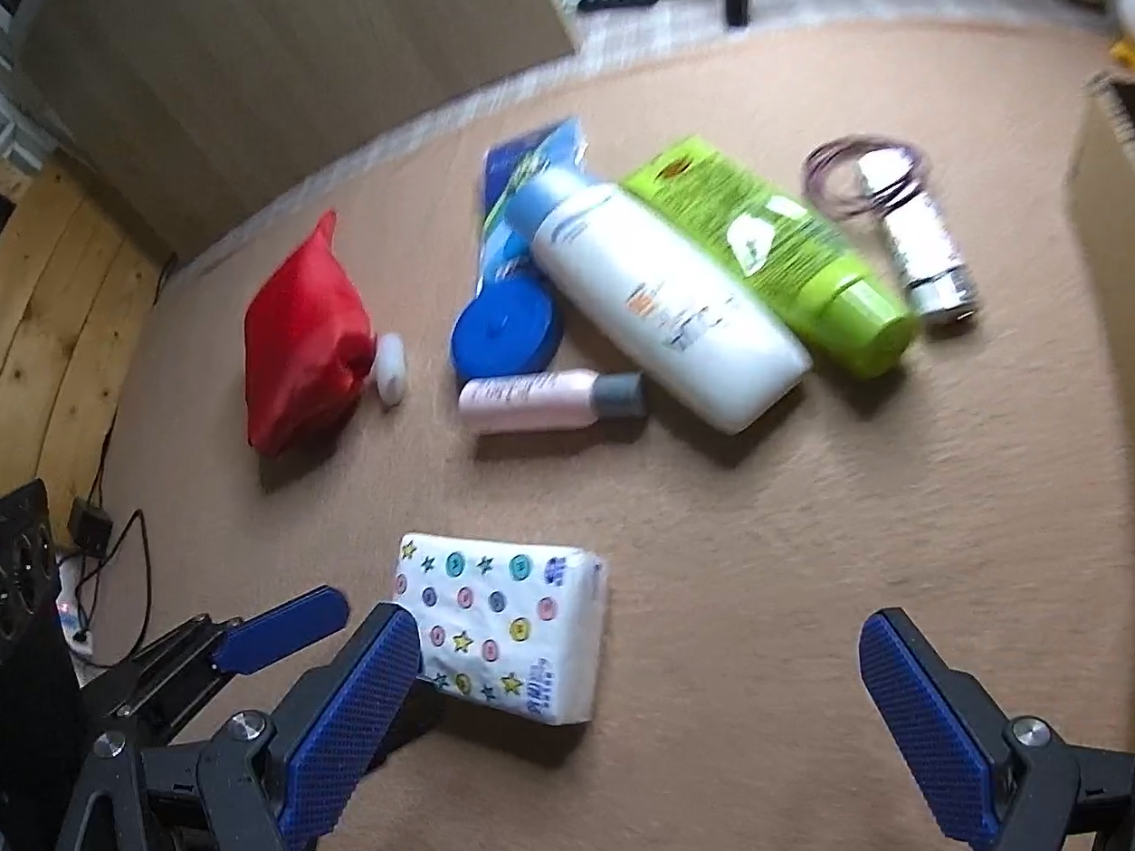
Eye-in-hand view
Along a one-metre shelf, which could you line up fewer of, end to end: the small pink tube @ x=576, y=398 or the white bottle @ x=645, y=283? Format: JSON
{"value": "the white bottle"}

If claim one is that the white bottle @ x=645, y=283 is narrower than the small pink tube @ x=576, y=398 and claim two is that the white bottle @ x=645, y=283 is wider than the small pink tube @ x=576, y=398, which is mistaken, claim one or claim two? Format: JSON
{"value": "claim one"}

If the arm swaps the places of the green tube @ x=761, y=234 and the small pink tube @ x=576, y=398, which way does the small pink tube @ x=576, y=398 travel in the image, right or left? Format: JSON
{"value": "right"}

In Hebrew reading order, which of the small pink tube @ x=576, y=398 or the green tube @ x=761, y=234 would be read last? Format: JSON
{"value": "the small pink tube"}

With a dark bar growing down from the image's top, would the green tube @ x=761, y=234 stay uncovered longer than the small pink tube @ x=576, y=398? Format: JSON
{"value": "no"}

